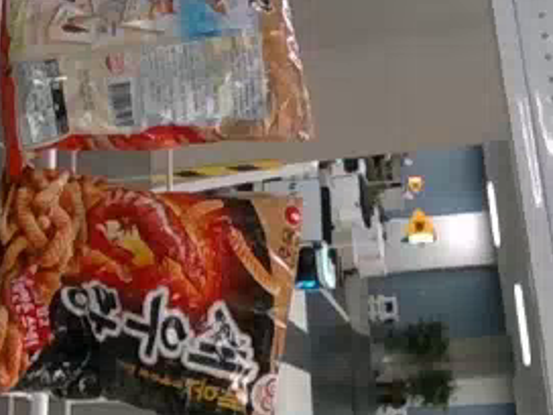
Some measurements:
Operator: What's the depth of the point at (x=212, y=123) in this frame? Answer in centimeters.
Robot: 54.3
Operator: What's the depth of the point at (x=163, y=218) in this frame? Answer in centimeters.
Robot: 51.0
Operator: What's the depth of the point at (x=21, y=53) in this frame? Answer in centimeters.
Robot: 53.1
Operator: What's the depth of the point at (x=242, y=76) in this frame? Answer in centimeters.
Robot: 54.1
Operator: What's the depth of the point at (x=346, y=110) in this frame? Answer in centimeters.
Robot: 199.1
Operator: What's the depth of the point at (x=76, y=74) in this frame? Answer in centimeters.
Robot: 53.9
